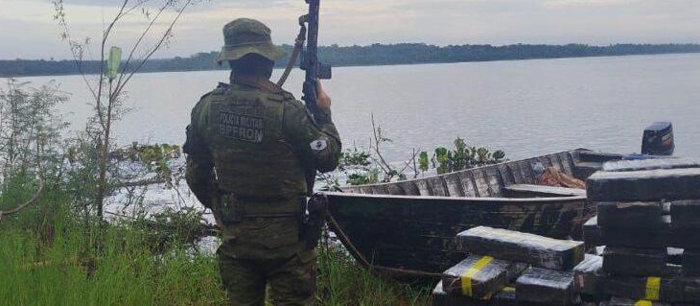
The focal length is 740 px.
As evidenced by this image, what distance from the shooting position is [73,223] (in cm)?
715

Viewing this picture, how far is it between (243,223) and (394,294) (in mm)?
2714

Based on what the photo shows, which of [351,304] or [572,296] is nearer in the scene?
[572,296]

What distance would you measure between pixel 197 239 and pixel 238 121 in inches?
182

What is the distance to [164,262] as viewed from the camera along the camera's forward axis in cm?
654

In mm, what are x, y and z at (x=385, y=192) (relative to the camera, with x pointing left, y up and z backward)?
(-350, -391, -7379)

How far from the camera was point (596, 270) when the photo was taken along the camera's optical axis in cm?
414

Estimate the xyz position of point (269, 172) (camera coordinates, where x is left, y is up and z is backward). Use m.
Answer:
(0.46, -0.11, -4.30)

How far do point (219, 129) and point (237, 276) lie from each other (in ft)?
2.87

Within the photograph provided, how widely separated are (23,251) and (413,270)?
320 cm

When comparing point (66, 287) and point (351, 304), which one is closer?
point (66, 287)

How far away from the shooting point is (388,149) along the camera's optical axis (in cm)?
2338

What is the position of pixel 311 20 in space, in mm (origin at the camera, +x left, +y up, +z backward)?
(268, 925, -5273)

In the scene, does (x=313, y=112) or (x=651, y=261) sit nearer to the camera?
(x=651, y=261)

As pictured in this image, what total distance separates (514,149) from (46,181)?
1802 centimetres

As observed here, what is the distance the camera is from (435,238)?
6514 millimetres

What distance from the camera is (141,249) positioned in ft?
22.3

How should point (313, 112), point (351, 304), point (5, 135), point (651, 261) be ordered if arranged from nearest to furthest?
point (651, 261) < point (313, 112) < point (351, 304) < point (5, 135)

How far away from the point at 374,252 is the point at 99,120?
12.7 feet

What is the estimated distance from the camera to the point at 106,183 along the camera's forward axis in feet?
26.9

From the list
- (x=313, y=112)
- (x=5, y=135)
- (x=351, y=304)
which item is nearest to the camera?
(x=313, y=112)

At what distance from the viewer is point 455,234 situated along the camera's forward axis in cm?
648

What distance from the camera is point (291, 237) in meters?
4.37
